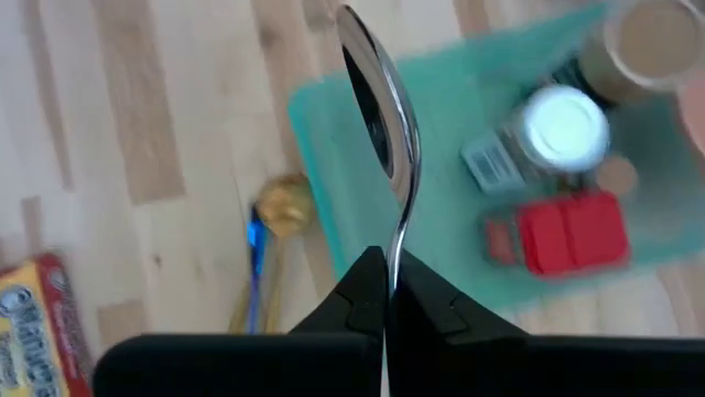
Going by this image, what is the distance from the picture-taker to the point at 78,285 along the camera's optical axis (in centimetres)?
29.3

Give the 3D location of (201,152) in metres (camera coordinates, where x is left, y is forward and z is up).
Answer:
(0.131, 0.306, 0.041)

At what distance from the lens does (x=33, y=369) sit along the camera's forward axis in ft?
0.823

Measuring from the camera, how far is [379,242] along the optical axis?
0.997ft

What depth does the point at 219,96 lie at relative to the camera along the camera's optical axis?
1.020 ft

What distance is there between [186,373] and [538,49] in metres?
0.332

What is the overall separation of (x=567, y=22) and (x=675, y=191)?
5.69 inches

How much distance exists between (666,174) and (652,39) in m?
0.108

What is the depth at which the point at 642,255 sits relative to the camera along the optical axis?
10.32 inches

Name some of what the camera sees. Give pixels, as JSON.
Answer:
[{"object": "silver spoon", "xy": [379, 110]}]

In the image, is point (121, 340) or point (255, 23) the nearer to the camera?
point (121, 340)

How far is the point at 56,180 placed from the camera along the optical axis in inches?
11.82

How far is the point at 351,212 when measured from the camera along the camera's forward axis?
12.01 inches

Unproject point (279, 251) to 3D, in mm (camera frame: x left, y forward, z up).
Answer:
(62, 299, -42)

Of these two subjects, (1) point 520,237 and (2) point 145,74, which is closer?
(1) point 520,237

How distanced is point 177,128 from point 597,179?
334 mm

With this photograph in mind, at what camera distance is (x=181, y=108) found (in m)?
0.309

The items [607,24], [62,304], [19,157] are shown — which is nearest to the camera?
[607,24]
